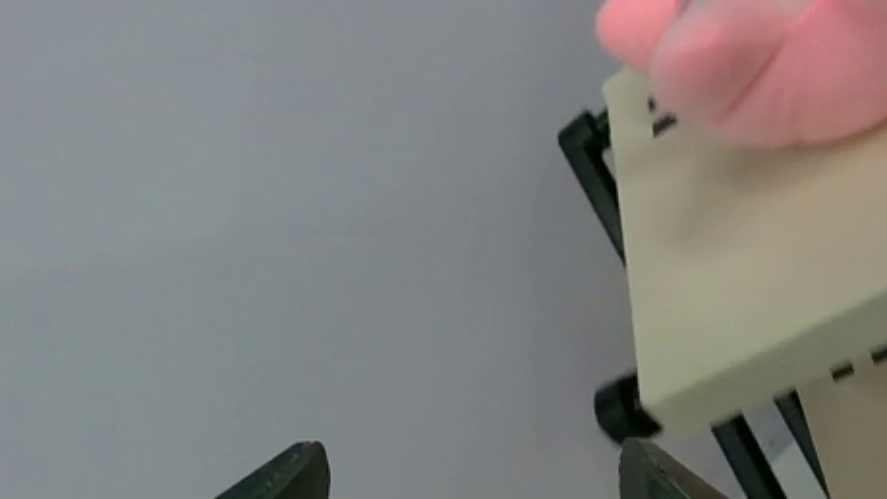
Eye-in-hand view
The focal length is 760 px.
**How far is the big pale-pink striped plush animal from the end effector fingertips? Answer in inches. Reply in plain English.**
The big pale-pink striped plush animal lies roughly 7.2 in from the fingertips.

